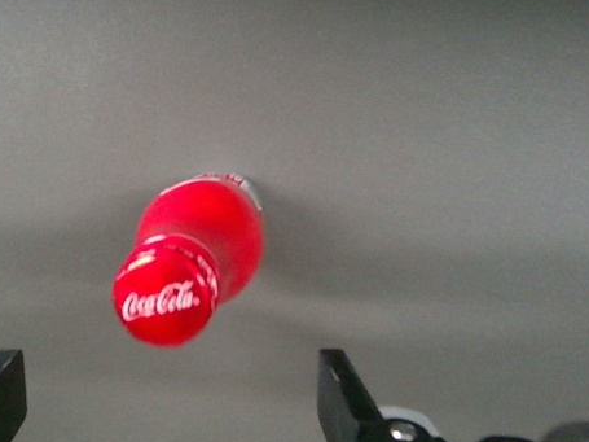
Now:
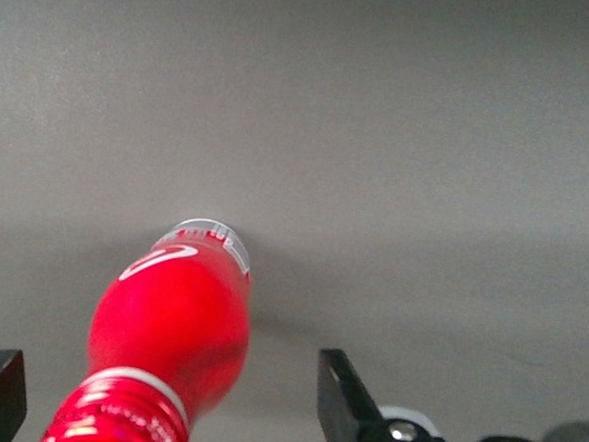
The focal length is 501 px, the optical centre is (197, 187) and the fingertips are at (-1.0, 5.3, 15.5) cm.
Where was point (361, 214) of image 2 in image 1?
[364, 168]
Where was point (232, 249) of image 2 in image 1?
[248, 190]
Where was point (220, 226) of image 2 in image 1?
[236, 174]
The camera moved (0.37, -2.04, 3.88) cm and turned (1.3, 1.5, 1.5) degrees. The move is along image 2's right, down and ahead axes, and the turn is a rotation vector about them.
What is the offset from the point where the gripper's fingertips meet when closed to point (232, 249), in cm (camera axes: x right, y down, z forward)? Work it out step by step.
Match in image 1: (248, 190)
Lens distortion: small
Corrected for the turn = (248, 190) rotated by (-1.3, -1.5, -1.5) degrees = (235, 200)
Parallax in y = 200 - 249 = -49 px
Pixels from centre = 200 - 187 = 13 px
Depth = (focal length * move down - pixels from centre * move ahead) / parallax = (501 * (-2.04) - 13 * 3.88) / (-49) = (-1022.04 - 50.44) / (-49) = -1072.48 / (-49) = 21.9 cm
Right of the camera = (x - centre x) * depth / focal length = (232 - 197) * 21.9 / 501 = 1.5 cm
Down from the camera = (y - centre y) * depth / focal length = (249 - 187) * 21.9 / 501 = 2.7 cm
From the fingertips = (right, down, depth) - fingertips = (1.5, 2.7, 21.9) - (-1.0, 5.3, 15.5) = (2.5, -2.6, 6.4) cm
Between the fingers? no
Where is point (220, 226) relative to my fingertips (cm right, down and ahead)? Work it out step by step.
Match in image 1: (236, 174)
Lens distortion: small
Corrected for the turn = (236, 174) rotated by (-1.3, -1.5, -1.5) degrees = (223, 185)
Parallax in y = 185 - 226 = -41 px
Pixels from centre = 185 - 187 = -2 px
Depth = (focal length * move down - pixels from centre * move ahead) / parallax = (501 * (-2.04) - (-2) * 3.88) / (-41) = (-1022.04 - (-7.76)) / (-41) = -1014.28 / (-41) = 24.7 cm
Right of the camera = (x - centre x) * depth / focal length = (220 - 197) * 24.7 / 501 = 1.1 cm
Down from the camera = (y - centre y) * depth / focal length = (226 - 187) * 24.7 / 501 = 1.9 cm
From the fingertips = (right, down, depth) - fingertips = (1.1, 1.9, 24.7) - (-1.0, 5.3, 15.5) = (2.1, -3.4, 9.2) cm
Between the fingers? no
